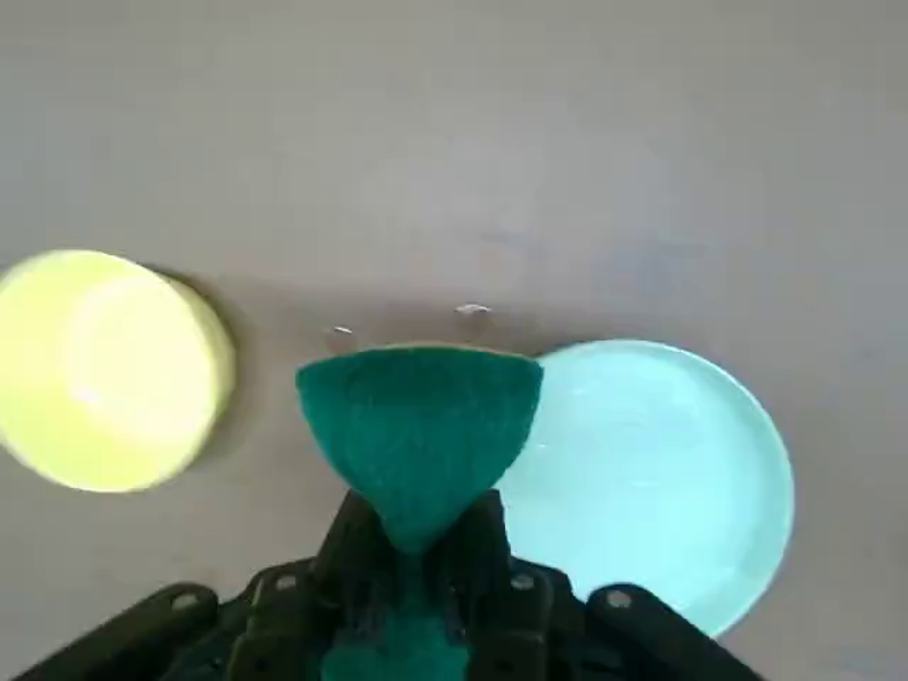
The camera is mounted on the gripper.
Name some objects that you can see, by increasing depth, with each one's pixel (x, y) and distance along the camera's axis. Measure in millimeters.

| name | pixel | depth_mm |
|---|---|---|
| light blue plate | [650, 466] | 302 |
| yellow cup | [115, 373] | 303 |

